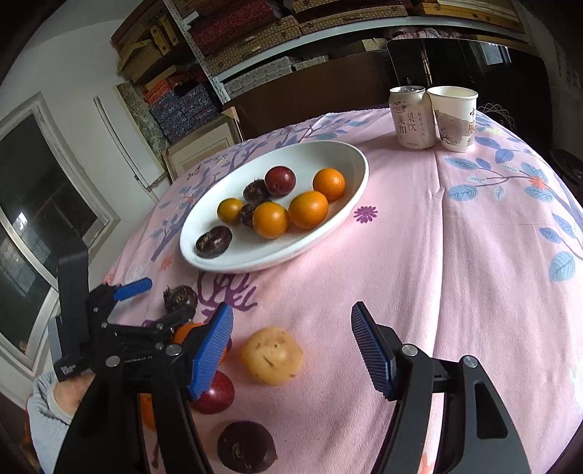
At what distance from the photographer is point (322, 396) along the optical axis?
0.12m

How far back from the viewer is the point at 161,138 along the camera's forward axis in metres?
1.32

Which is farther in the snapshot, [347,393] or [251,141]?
[251,141]

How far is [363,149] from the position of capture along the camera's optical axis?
319 mm

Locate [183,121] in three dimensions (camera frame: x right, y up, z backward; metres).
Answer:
(-0.756, 0.870, -1.233)

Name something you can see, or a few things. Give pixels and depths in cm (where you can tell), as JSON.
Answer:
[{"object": "yellow fruit", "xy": [272, 360], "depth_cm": 12.7}, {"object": "white plate", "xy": [349, 160], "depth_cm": 26.6}, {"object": "dark fruit", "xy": [246, 452]}, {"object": "paper cup", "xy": [454, 119], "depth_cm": 19.2}, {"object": "drink can", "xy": [411, 116], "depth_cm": 23.3}, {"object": "red plum", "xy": [215, 392], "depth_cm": 12.5}]

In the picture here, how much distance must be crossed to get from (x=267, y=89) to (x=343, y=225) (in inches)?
43.13

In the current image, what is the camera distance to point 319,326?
0.16m

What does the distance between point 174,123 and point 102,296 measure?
1540 millimetres

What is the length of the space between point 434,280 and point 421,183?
0.424ft

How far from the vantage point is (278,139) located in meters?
0.48

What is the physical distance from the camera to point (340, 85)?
846mm

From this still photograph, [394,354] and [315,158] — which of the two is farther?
[315,158]

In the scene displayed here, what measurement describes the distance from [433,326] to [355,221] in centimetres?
12.9

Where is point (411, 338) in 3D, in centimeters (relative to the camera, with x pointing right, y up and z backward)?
(7.8, -5.9, -12.4)

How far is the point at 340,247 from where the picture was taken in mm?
207

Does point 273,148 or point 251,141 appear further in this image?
point 251,141

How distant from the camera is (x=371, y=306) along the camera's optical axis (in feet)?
0.51
